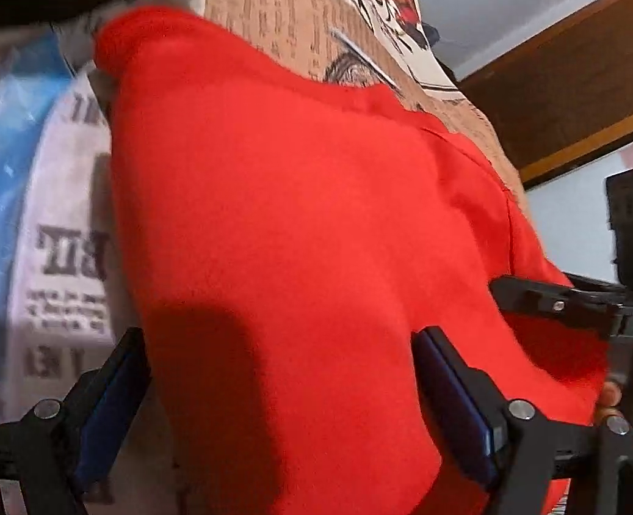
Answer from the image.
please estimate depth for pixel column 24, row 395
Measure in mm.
84mm
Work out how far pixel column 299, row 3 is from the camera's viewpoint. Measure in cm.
21.6cm
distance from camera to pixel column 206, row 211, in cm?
8.2cm
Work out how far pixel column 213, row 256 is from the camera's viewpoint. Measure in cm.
8.0cm
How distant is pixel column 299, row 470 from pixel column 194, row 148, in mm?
79mm
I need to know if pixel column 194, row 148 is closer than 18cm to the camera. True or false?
true
